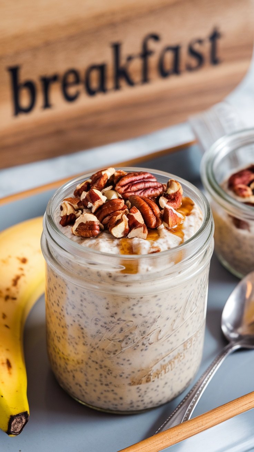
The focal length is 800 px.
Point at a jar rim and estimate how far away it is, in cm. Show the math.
Position in the image: (93, 252)
Edge pixels: (44, 225), (212, 221)
Apparent size = √((212 − 44)² + (225 − 221)²) = 168 px
Actual size ≈ 8.0 cm
Distance from the camera = focal length × actual size ÷ apparent size = 800 × 8.0 ÷ 168 = 38.1 cm
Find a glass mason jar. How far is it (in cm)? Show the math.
Position in the image: (125, 312)
Edge pixels: (116, 412), (139, 168)
Apparent size = √((139 − 116)² + (412 − 168)²) = 245 px
Actual size ≈ 11.9 cm
Distance from the camera = focal length × actual size ÷ apparent size = 800 × 11.9 ÷ 245 = 38.9 cm
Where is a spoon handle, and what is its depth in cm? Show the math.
Position in the image: (196, 391)
Edge pixels: (155, 434), (234, 342)
Apparent size = √((234 − 155)² + (434 − 342)²) = 121 px
Actual size ≈ 6.3 cm
Distance from the camera = focal length × actual size ÷ apparent size = 800 × 6.3 ÷ 121 = 41.7 cm
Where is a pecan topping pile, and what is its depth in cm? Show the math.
Position in the image: (122, 204)
Edge pixels: (60, 209), (181, 200)
Apparent size = √((181 − 60)² + (209 − 200)²) = 121 px
Actual size ≈ 5.9 cm
Distance from the camera = focal length × actual size ÷ apparent size = 800 × 5.9 ÷ 121 = 39.0 cm
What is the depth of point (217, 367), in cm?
44.1
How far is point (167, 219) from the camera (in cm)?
38.4
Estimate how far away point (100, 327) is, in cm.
38.1
